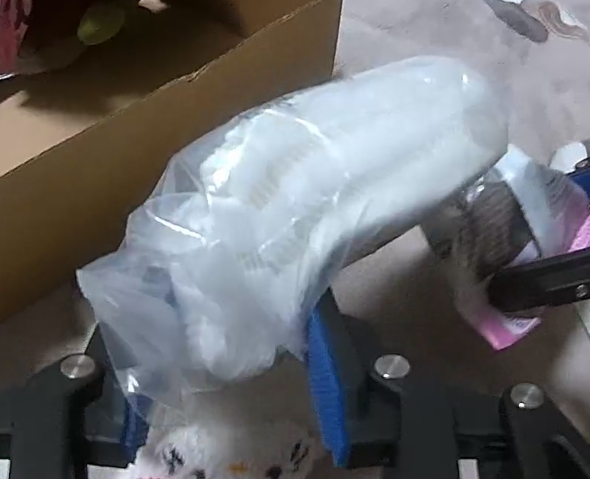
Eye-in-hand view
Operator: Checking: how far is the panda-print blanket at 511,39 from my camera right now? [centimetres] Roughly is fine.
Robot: Estimated at 35 cm.
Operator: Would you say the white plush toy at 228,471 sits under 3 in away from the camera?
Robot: no
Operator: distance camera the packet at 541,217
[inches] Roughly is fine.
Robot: About 7 in from the camera.
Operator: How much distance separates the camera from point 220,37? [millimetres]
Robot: Looks like 269 mm.
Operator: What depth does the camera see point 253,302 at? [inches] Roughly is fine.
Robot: About 4 in.
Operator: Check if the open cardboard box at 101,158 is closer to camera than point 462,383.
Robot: yes
